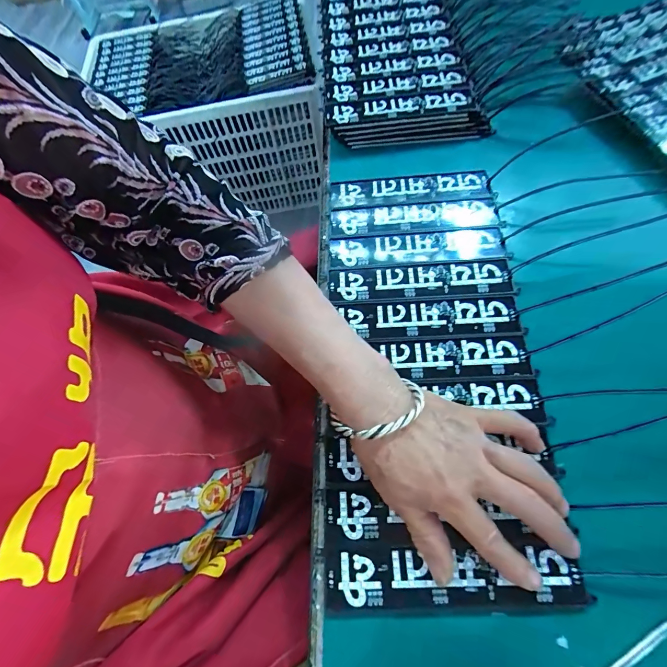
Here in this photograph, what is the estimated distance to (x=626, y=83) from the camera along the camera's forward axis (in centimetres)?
39.3

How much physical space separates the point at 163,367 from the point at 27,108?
0.588 feet

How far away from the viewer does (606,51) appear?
0.445 metres

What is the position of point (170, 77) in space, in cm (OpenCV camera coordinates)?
(-52.9, -83.1, 110.9)

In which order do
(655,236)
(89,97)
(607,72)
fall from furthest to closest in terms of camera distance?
(607,72) > (655,236) > (89,97)

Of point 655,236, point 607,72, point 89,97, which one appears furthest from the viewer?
point 607,72

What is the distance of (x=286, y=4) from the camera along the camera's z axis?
1.122 meters

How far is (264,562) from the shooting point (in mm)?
288

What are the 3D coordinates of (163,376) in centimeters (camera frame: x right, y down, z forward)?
(-13.6, 3.5, 27.4)

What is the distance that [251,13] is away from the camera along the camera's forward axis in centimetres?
113.3

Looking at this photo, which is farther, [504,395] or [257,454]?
[257,454]

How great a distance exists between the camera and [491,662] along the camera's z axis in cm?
21.9

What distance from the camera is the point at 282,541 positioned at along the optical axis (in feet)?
0.983

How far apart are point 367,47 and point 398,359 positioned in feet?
1.462

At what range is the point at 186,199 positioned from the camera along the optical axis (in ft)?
0.780

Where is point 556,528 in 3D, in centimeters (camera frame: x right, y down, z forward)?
(14.2, 12.4, 21.8)

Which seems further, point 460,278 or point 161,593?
point 460,278

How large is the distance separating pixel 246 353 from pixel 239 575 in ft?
0.649

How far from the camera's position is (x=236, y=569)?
282mm

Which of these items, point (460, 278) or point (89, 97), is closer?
point (89, 97)

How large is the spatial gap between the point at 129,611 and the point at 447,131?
552 millimetres

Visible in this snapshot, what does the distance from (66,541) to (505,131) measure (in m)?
0.569

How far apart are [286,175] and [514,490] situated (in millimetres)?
1215
